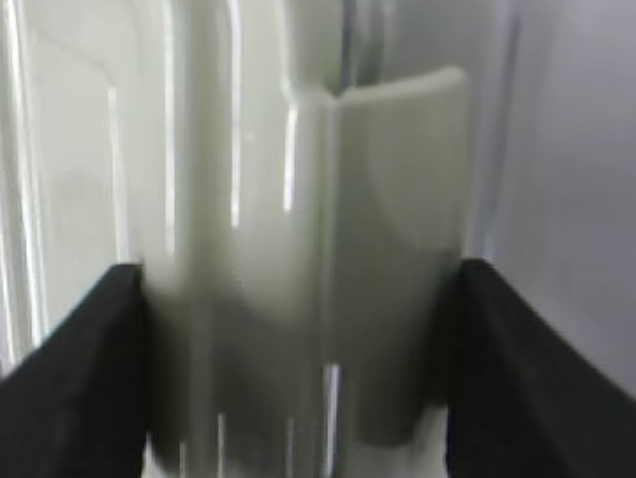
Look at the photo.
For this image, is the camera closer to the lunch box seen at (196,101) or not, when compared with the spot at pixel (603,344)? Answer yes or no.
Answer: yes
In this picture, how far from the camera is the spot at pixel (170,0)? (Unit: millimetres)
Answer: Approximately 90 mm.
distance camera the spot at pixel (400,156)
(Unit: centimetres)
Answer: Close to 9.1 cm.
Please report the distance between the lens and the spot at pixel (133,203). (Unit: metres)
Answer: 0.112 m from the camera.
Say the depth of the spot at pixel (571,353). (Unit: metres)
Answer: It's about 0.095 m away.
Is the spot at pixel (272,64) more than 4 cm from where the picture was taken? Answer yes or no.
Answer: yes
